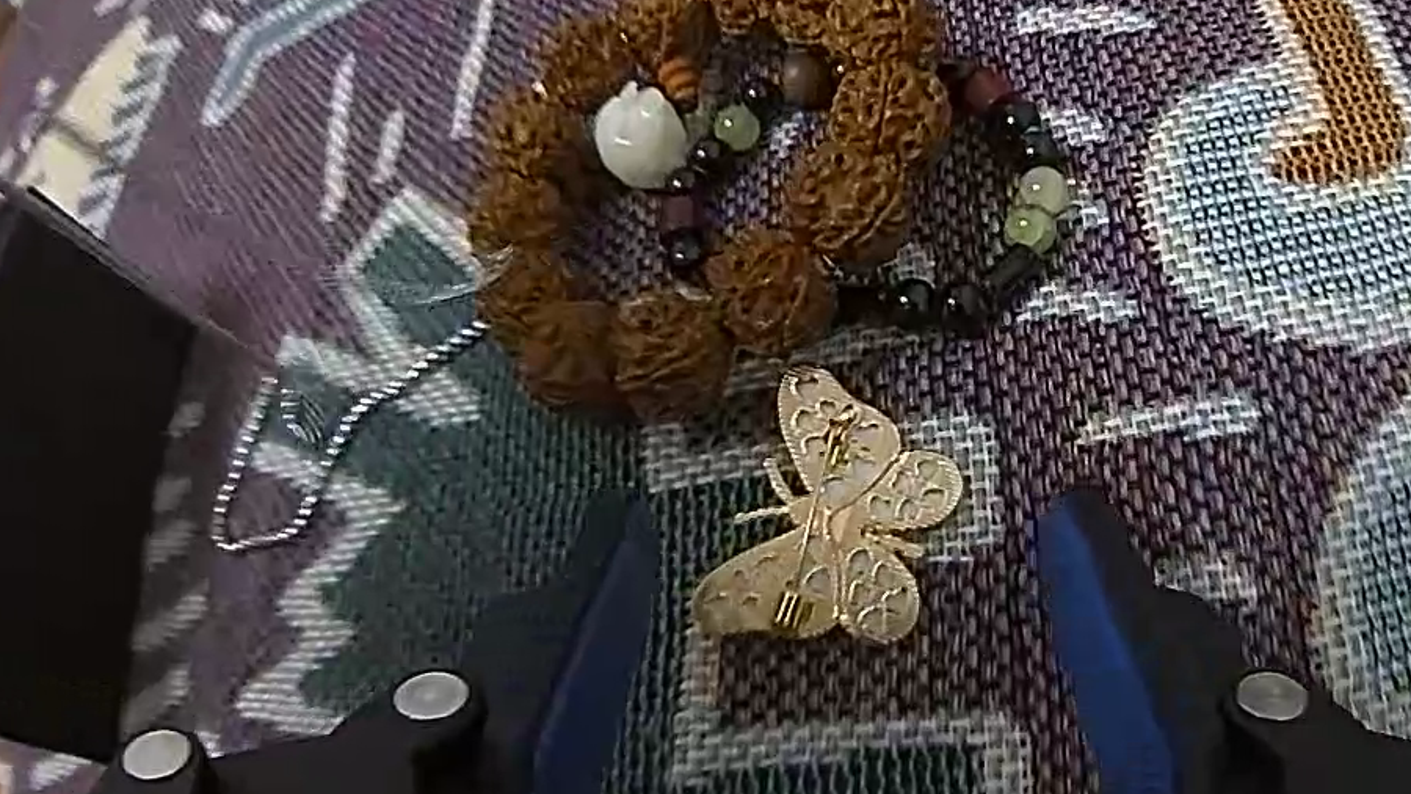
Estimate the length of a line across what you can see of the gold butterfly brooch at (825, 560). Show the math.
True size ~ 3.4 cm
Edges: (792, 640), (885, 417)
Size in pixels = sqrt((885 - 792)**2 + (640 - 417)**2) = 242 px
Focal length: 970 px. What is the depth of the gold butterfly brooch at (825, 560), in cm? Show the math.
Distance from the camera = focal length * true size / size in pixels = 970 * 3.4 / 242 = 13.6 cm
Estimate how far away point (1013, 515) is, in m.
0.128
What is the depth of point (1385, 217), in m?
0.133
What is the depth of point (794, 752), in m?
0.119
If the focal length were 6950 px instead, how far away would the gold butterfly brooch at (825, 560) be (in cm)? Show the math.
Distance from the camera = focal length * true size / size in pixels = 6950 * 3.4 / 242 = 97.6 cm
